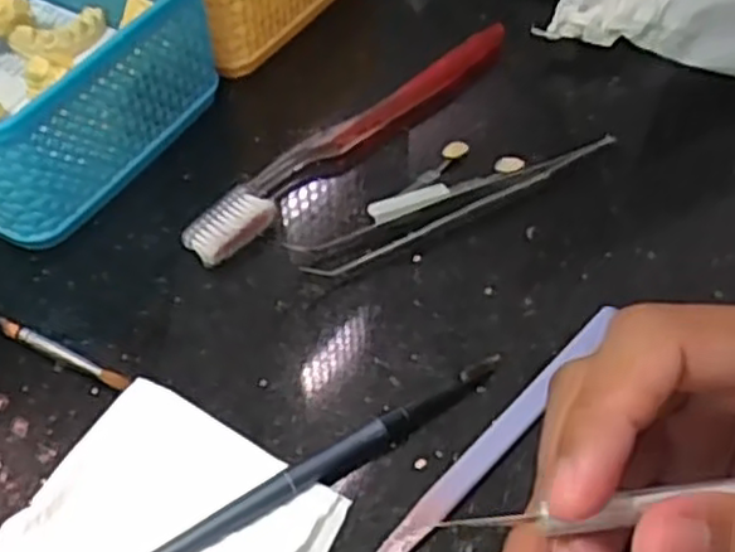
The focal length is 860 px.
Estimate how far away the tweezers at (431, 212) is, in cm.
34.5
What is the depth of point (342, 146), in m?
0.369
